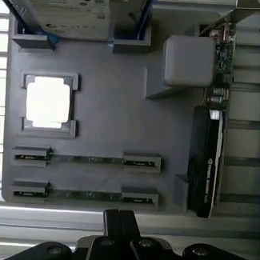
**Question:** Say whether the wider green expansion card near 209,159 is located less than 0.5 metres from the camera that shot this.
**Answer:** yes

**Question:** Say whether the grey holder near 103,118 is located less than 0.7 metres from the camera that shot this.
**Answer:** yes

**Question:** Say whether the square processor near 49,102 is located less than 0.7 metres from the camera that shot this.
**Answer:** yes

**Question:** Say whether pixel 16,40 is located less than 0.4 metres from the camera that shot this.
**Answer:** yes

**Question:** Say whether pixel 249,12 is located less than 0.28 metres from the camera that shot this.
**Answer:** yes

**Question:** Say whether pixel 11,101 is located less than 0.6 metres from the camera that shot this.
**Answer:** yes

